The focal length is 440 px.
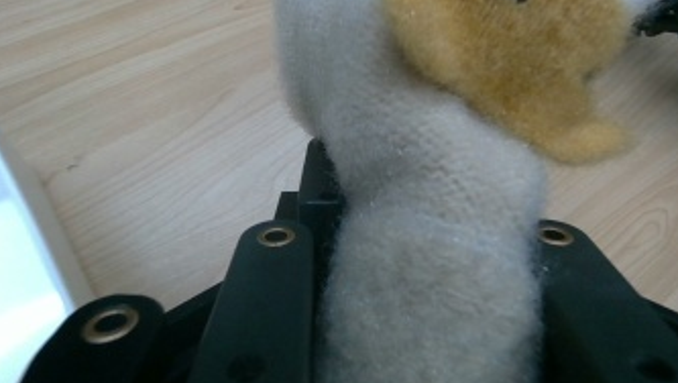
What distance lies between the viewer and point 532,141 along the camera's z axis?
0.072 meters

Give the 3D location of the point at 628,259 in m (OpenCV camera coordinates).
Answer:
(0.185, 0.044, 0.274)

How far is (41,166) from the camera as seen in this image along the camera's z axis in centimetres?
25.2

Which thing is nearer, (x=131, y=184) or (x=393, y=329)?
(x=393, y=329)

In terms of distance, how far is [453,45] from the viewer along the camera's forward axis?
6.6 centimetres

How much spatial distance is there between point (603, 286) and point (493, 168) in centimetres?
2.5

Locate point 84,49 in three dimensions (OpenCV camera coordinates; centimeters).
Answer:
(-16.6, -9.3, 29.0)

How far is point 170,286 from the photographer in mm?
233

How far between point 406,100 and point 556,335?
0.042 m

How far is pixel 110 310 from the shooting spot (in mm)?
66

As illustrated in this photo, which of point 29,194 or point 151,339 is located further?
point 29,194

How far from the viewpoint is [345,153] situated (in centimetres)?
8.0

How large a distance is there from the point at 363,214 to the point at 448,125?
21 millimetres

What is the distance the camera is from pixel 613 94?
1.109 ft

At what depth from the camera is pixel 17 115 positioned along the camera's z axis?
264 millimetres

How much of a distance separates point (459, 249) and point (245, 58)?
273mm

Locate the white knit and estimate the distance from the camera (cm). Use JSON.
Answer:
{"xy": [436, 239], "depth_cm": 6.6}
